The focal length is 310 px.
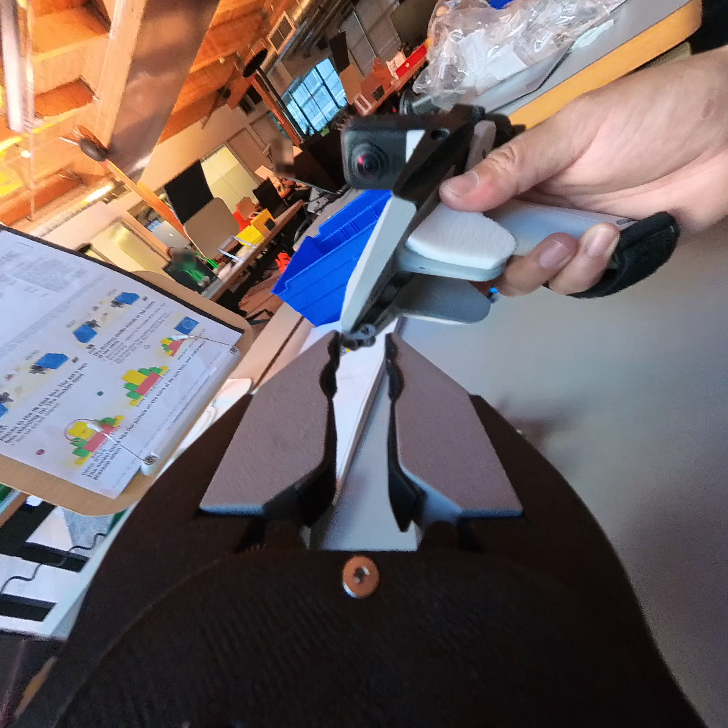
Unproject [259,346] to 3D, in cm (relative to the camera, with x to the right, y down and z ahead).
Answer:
(-23.2, -3.8, 67.7)

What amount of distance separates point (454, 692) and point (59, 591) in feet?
7.754

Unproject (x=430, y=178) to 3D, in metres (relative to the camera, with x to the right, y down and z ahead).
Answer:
(0.031, -0.086, 0.141)

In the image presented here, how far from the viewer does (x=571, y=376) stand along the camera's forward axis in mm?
210

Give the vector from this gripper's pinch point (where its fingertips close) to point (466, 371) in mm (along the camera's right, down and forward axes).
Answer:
(91, 22, 118)

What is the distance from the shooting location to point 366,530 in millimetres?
228

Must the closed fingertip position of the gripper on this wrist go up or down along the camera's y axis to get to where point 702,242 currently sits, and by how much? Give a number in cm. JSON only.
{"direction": "up", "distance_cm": 7.1}

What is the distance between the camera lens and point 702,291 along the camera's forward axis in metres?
0.194

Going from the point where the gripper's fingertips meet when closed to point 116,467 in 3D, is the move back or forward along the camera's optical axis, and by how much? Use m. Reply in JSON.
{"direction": "forward", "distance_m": 0.228}

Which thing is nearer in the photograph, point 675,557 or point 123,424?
point 675,557

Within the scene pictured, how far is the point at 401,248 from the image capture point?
13.5 cm

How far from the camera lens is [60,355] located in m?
0.416

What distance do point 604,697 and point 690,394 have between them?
194mm

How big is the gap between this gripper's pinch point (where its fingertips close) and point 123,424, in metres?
0.418

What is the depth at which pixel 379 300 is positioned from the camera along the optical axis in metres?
0.153

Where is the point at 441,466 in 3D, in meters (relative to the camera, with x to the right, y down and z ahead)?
(0.018, 0.024, 0.072)

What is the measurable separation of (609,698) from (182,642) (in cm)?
5.7

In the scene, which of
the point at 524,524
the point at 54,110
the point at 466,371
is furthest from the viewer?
the point at 54,110

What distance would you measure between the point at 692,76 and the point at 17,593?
2556 millimetres

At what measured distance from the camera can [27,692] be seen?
0.305 meters

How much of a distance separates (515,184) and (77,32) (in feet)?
19.738

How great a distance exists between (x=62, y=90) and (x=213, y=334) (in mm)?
6577

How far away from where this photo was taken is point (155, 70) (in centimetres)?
402.6

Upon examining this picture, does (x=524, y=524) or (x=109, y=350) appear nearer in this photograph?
(x=524, y=524)

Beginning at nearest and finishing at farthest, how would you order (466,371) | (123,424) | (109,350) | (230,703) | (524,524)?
1. (230,703)
2. (524,524)
3. (466,371)
4. (123,424)
5. (109,350)

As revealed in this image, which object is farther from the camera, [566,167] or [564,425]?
[564,425]

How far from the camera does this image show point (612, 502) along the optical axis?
156 millimetres
